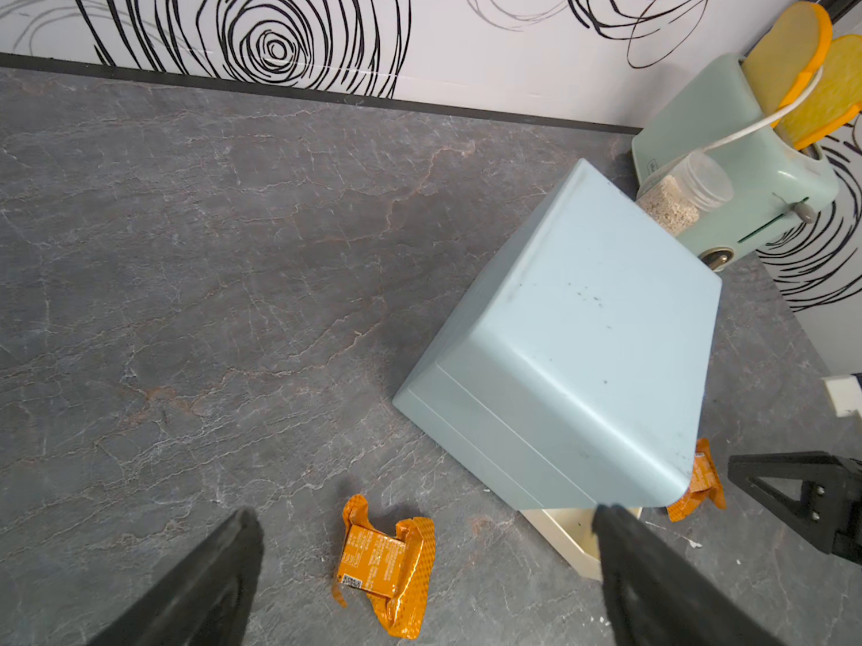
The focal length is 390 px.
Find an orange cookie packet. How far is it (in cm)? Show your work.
Position in the image: (383, 563)
Endpoints: (340, 559), (430, 575)
Size in pixels = sqrt((430 - 340)^2 + (575 - 559)^2) = 91 px
True size ≈ 6.5 cm
Distance from the camera = focal length * true size / size in pixels = 390 * 6.5 / 91 = 27.9 cm
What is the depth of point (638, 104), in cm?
68.5
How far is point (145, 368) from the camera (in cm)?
27.3
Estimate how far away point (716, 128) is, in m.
0.47
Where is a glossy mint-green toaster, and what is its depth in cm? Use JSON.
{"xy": [782, 179], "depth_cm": 41.5}
